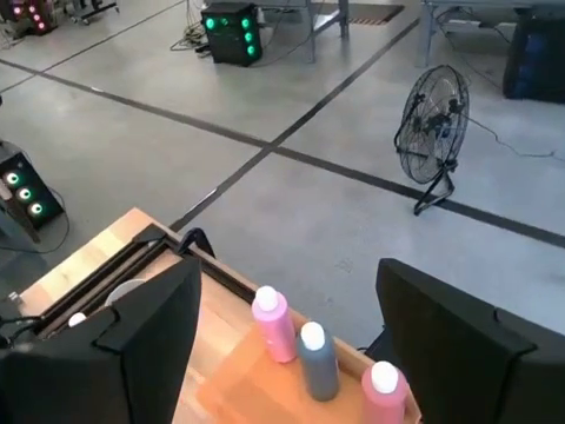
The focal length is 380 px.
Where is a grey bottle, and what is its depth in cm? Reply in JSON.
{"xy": [314, 342], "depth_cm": 46.4}
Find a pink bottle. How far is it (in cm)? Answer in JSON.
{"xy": [271, 310], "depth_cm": 52.1}
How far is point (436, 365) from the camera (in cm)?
7.8
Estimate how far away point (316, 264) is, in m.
1.777
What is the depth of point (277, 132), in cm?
266.0
